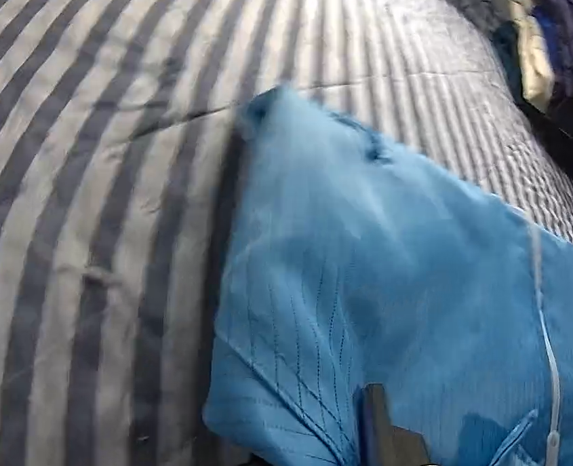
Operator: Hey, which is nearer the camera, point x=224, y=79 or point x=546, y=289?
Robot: point x=546, y=289
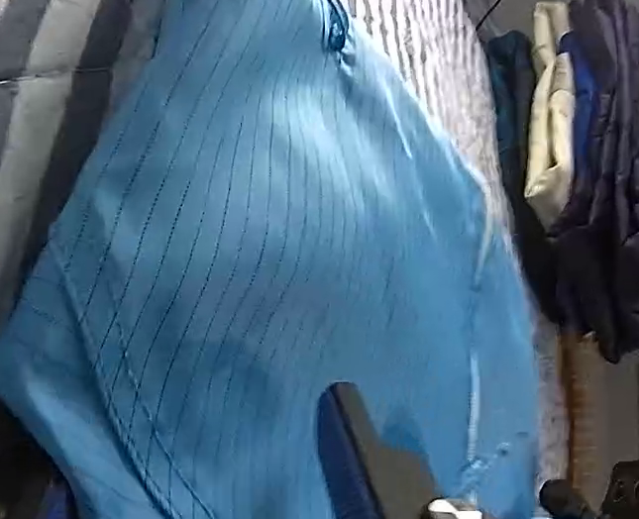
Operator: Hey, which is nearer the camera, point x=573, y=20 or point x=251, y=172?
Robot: point x=251, y=172
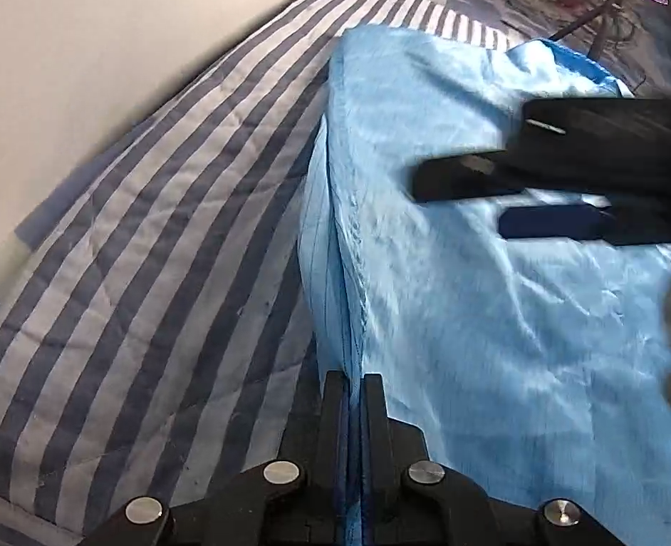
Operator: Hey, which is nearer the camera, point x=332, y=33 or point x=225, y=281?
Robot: point x=225, y=281
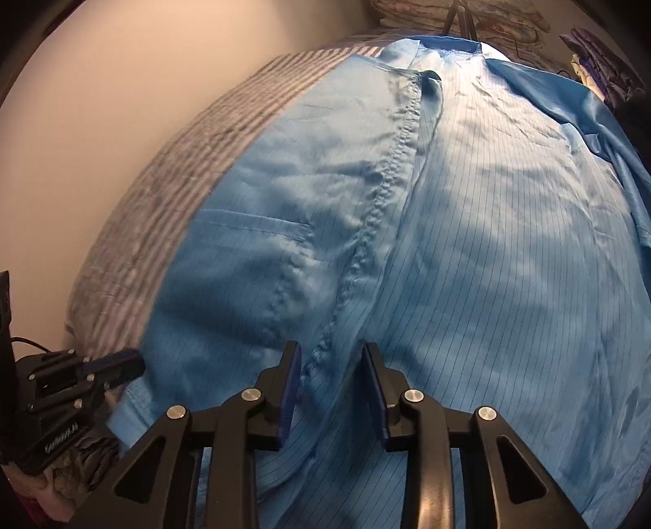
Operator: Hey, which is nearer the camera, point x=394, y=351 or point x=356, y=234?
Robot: point x=394, y=351
